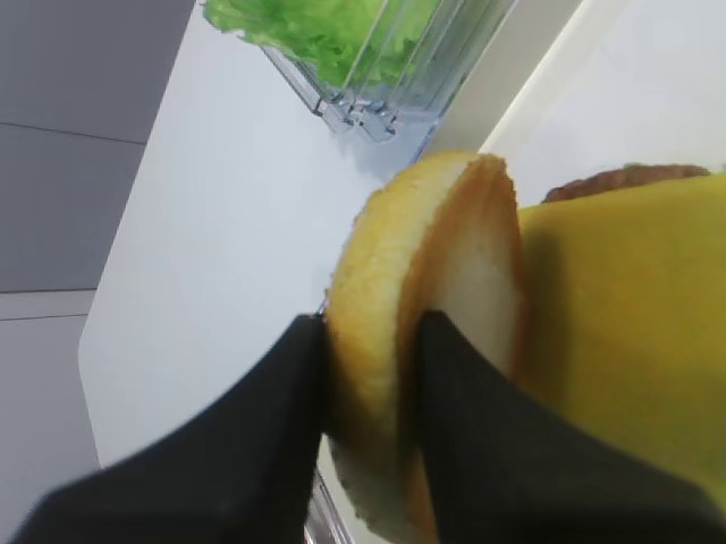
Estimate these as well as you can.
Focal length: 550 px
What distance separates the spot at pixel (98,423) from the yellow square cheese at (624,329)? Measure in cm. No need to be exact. It's about 67 cm.
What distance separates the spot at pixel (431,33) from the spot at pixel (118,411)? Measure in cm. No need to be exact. It's about 56 cm.
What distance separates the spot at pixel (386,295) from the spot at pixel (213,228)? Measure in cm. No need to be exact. It's about 37 cm.
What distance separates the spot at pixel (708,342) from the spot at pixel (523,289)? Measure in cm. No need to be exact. It's about 5 cm.
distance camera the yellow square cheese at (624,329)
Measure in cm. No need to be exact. That's 15 cm.
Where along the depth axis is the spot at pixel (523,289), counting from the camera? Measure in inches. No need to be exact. Close to 6 in.
